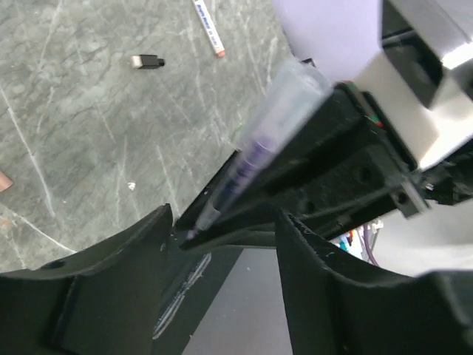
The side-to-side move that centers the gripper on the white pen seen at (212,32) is 1.2 inches left.
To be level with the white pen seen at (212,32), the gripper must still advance 13.2 inches.
